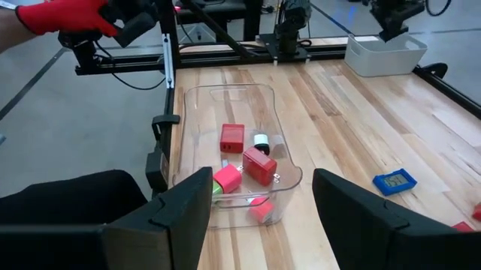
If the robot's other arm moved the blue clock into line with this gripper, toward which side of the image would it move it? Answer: left
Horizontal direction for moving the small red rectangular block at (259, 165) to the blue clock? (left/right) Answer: right
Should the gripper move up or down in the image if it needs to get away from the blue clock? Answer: up
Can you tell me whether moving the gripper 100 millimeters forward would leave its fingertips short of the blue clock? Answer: yes
